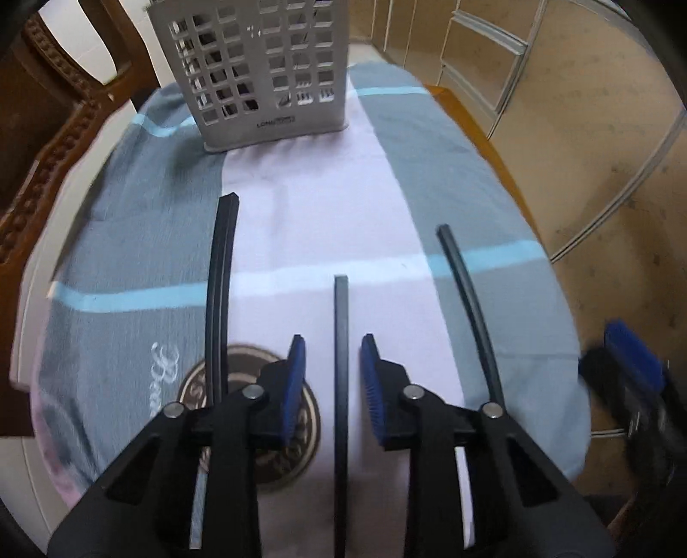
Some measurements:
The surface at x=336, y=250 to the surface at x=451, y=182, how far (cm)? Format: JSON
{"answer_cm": 10.3}
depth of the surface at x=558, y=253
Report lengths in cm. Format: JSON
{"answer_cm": 41.4}
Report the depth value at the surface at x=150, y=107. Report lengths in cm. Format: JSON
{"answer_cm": 20.5}
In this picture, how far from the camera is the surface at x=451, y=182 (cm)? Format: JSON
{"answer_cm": 17.2}
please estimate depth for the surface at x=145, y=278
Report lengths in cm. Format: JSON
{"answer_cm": 15.0}
